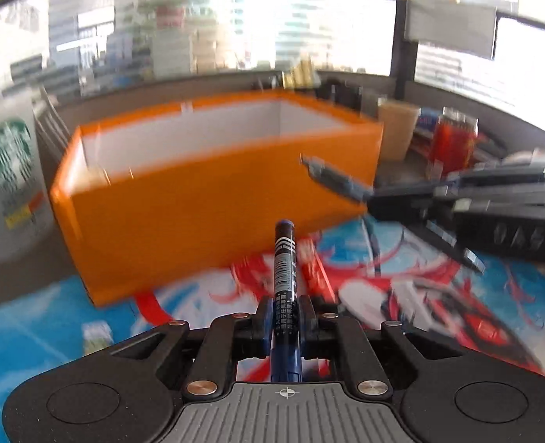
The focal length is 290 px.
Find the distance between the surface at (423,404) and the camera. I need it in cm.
4.5
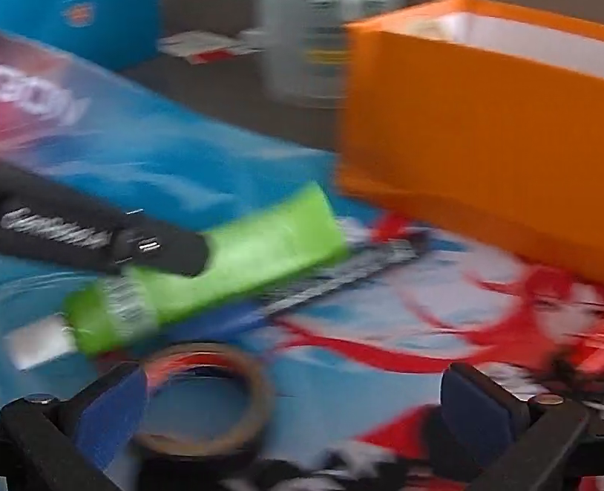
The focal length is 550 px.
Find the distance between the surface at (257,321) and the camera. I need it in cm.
23.4
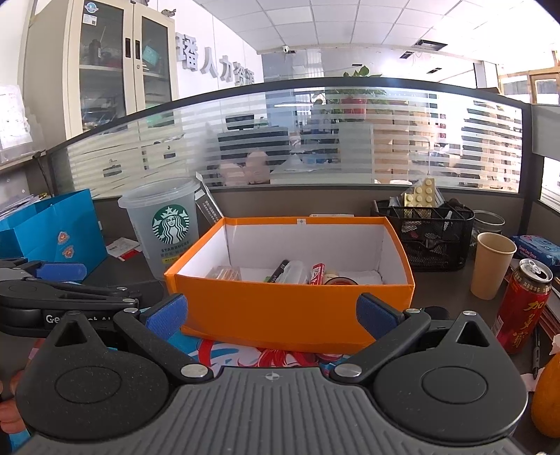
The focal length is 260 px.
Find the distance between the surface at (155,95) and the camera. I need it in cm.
118.9
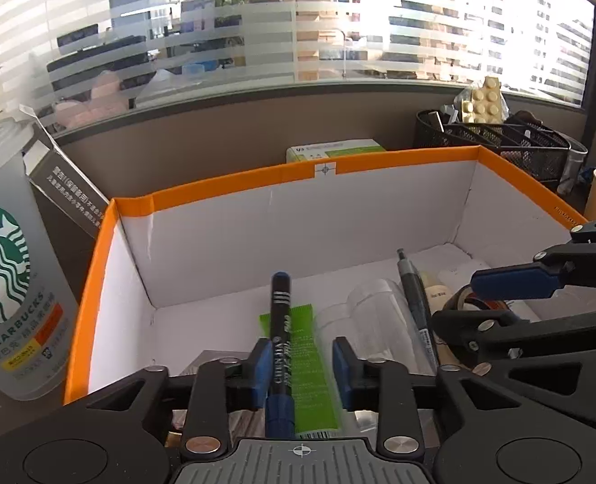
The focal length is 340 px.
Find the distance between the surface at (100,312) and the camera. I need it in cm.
13.8
